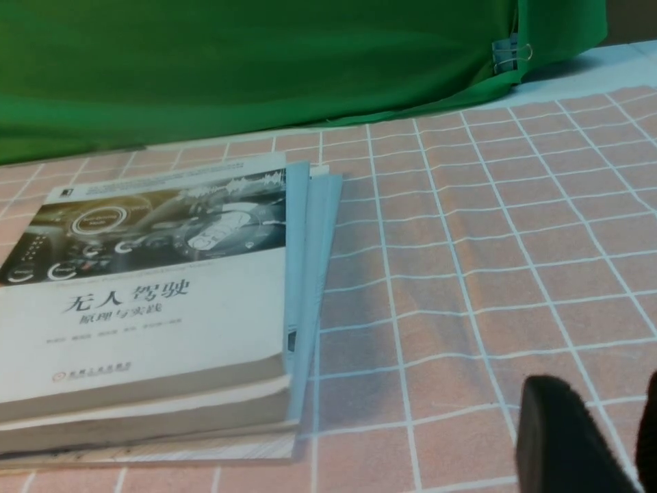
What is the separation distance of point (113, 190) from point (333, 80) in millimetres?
216

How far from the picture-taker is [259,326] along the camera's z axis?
0.305 m

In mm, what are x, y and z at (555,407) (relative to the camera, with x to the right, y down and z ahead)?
(35, 25, 94)

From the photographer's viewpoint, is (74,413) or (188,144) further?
(188,144)

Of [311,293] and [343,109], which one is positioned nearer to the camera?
[311,293]

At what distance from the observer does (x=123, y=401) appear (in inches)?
11.45

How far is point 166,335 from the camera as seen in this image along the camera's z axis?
1.024 ft

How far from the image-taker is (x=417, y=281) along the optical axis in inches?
14.50

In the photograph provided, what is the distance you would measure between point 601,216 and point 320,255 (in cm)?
18.1

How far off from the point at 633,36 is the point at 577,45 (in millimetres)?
76

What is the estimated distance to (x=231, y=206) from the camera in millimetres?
404

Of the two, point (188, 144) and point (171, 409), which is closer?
point (171, 409)

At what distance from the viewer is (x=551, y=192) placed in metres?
0.418

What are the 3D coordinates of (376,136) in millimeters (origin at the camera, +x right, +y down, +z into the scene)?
(41, -95, 537)

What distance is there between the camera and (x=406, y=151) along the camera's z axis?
1.660ft

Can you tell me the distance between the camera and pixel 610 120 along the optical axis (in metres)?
0.482

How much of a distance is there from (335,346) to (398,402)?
5.5 centimetres

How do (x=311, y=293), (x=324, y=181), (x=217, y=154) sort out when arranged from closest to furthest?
(x=311, y=293) < (x=324, y=181) < (x=217, y=154)

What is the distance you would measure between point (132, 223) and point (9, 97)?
288 mm

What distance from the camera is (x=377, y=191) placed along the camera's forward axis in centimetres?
46.3

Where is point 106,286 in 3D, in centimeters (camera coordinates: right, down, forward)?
(-12.4, 2.3, 35.9)

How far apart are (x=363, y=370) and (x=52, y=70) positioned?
0.442 metres

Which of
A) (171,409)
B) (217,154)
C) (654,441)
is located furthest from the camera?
(217,154)
